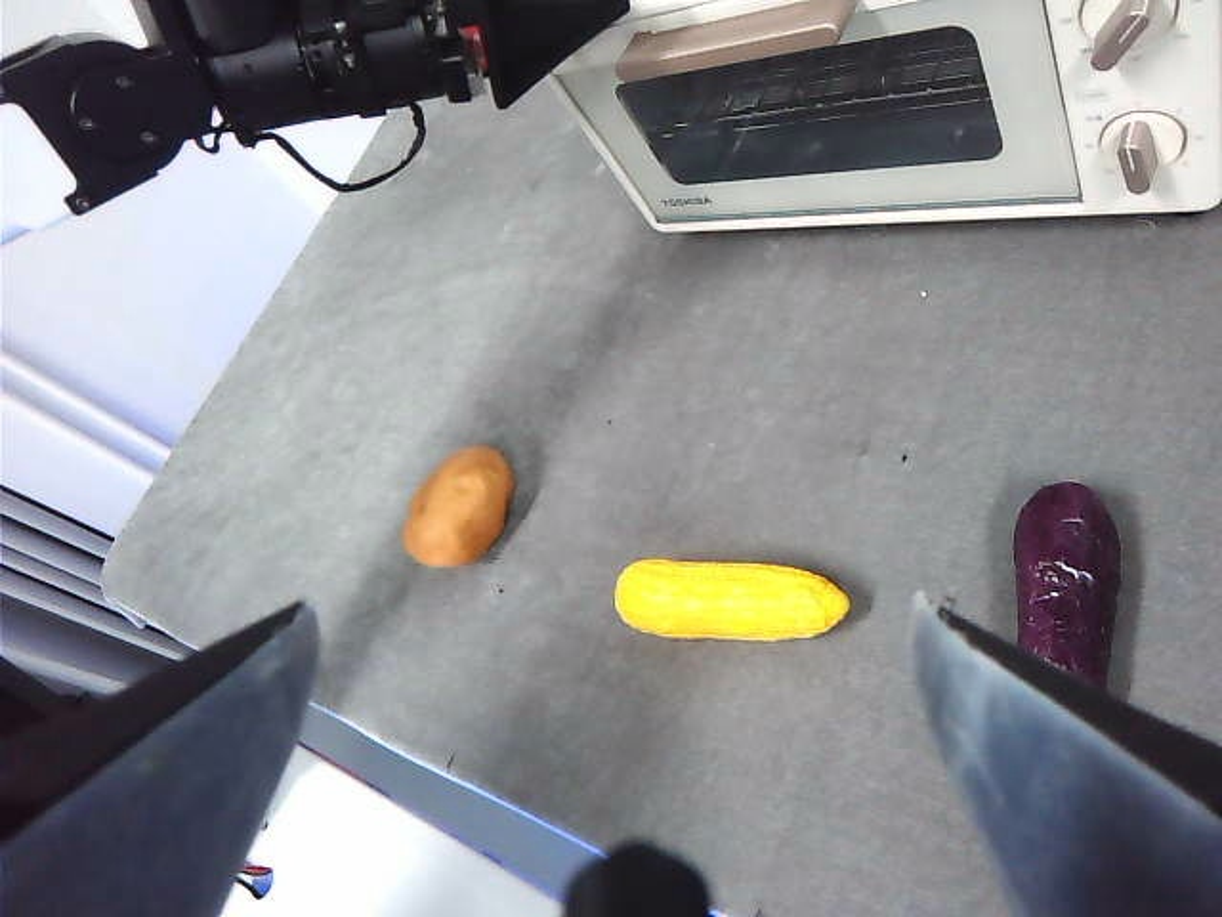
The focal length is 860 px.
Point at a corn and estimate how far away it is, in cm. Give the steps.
Pixel: (690, 600)
Endpoints: (615, 596), (848, 605)
Size in the image = √((848 − 615)² + (605 − 596)²) = 233 px
True size ≈ 13.0 cm
Depth = focal length × true size ÷ size in the image = 860 × 13.0 ÷ 233 = 48.0 cm
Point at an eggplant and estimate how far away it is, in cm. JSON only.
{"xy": [1066, 539], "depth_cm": 38.2}
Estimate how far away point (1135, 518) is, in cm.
40.9
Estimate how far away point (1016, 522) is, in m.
0.414
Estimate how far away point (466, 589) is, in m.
0.603
